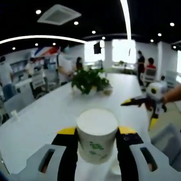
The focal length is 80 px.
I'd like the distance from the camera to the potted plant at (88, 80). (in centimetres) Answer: It's about 71.1 centimetres away.
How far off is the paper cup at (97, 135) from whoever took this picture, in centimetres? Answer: Maybe 7.1 centimetres.
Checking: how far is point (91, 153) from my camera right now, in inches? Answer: The camera is 3.3 inches from point (91, 153).
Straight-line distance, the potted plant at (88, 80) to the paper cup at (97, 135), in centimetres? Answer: 65.5 centimetres
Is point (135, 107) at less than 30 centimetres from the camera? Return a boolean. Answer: false
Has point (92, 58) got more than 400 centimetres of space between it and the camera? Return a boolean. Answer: true
